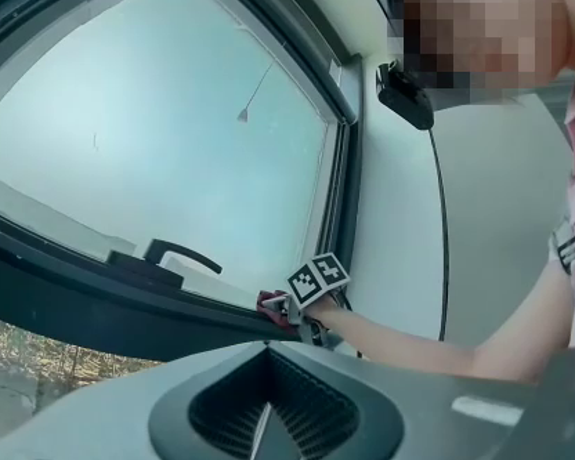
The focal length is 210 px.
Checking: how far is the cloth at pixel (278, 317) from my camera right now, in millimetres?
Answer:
399 mm or so.
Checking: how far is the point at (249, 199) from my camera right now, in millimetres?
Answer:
478 mm or so.
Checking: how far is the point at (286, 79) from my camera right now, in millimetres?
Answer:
637 mm or so.
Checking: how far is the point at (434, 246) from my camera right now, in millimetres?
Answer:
481 mm or so.
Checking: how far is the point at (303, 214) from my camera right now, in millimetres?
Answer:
640 mm or so.
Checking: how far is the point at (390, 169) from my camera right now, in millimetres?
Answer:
660 mm or so.
